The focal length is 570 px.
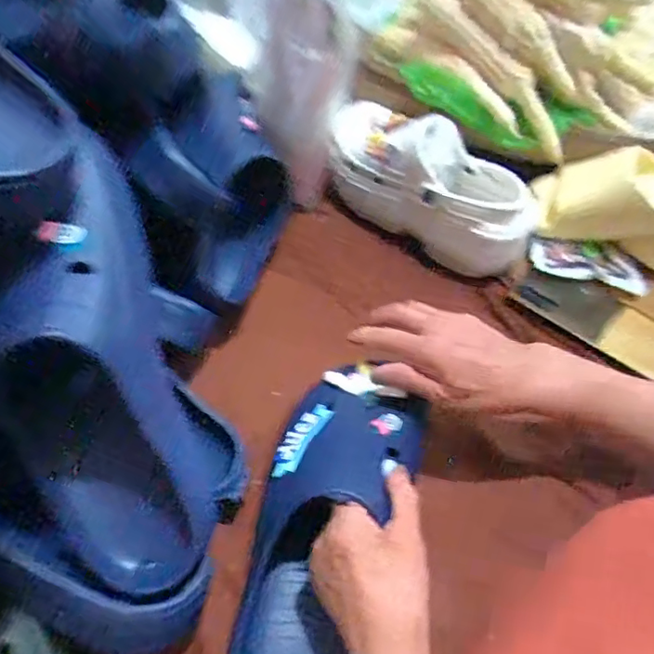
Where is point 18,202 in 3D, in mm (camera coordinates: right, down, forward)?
(-167, -67, 310)

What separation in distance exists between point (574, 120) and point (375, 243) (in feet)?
0.818

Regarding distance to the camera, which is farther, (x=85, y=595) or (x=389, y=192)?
(x=389, y=192)

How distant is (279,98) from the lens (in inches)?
21.89

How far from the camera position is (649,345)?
1.816ft

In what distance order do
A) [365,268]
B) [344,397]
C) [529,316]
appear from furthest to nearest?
[365,268] → [529,316] → [344,397]

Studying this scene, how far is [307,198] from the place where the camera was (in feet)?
2.141

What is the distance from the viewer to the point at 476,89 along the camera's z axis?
578mm

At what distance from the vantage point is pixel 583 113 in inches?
24.50

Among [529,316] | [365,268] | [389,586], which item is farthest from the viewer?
[365,268]

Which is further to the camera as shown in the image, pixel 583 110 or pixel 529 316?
pixel 583 110

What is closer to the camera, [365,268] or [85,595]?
[85,595]

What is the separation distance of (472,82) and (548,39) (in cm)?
10.0

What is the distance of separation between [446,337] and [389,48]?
386 millimetres

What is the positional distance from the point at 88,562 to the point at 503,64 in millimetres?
560

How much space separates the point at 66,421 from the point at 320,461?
17.3cm

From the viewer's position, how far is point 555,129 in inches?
24.19

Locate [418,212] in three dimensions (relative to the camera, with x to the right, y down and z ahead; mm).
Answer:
(94, -117, 588)

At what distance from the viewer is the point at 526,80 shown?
1.917ft

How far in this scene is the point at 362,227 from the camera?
64.7 centimetres

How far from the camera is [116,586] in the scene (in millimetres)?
355

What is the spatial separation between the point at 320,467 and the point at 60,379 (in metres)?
0.184

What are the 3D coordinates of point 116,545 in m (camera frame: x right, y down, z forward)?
(-0.133, 0.139, 0.364)
